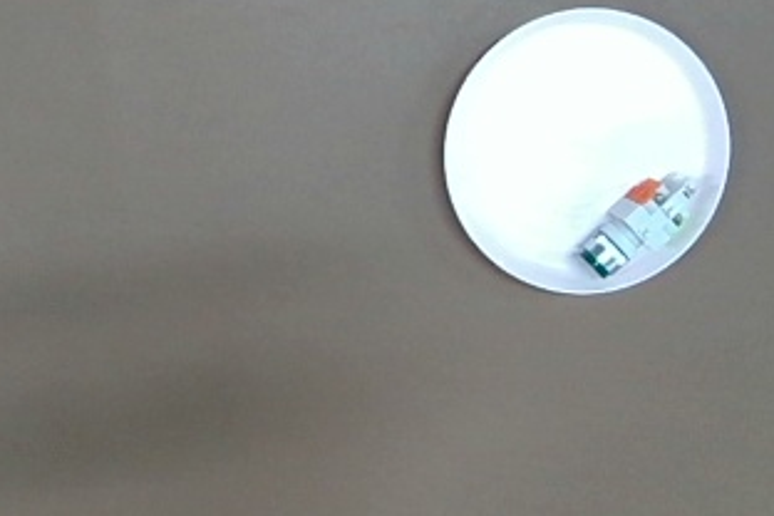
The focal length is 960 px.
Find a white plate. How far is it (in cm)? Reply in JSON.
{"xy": [556, 117], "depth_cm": 62.6}
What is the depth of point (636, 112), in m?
0.624
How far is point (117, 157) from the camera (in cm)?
63.7
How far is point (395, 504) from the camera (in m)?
0.666
